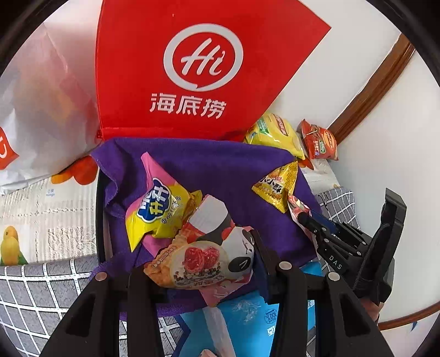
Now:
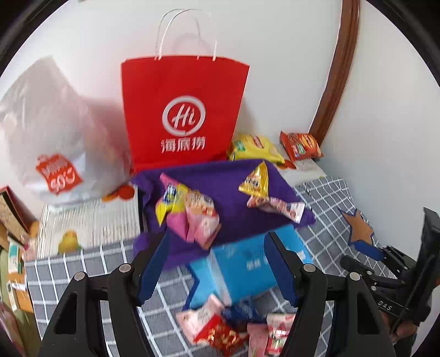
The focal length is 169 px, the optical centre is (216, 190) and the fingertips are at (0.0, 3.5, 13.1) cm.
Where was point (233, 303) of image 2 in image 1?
out of view
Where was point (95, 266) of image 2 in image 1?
[42, 293]
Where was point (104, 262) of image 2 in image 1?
[51, 289]
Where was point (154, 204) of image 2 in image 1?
[123, 205]
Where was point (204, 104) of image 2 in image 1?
[244, 48]
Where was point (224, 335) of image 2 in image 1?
out of view
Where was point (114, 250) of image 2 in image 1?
[63, 276]
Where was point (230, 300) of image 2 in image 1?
out of view
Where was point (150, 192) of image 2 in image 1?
[118, 181]
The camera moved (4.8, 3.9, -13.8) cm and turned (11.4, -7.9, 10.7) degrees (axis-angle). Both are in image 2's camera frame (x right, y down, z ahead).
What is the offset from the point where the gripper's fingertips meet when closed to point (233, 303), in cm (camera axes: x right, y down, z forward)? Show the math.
In image 1: out of view, so can't triangulate
Depth by eye ≈ 18.4 cm
Right of the camera ≈ 2.2 cm
Down from the camera ≈ 14.7 cm
From the fingertips = (right, down, depth) - fingertips = (2.2, 14.7, 18.4) - (0.0, 3.5, 13.1) = (2.2, 11.2, 5.3) cm
Between the fingers? no
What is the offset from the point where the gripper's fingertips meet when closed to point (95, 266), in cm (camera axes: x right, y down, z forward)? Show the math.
In image 1: (42, 293)
Lens distortion: too large to triangulate
Depth by eye ≈ 21.3 cm
Right of the camera ≈ -20.7 cm
Down from the camera ≈ 13.1 cm
From the fingertips = (right, down, depth) - fingertips = (-20.7, 13.1, 21.3) - (0.0, 3.5, 13.1) = (-20.7, 9.6, 8.2) cm
Between the fingers? no
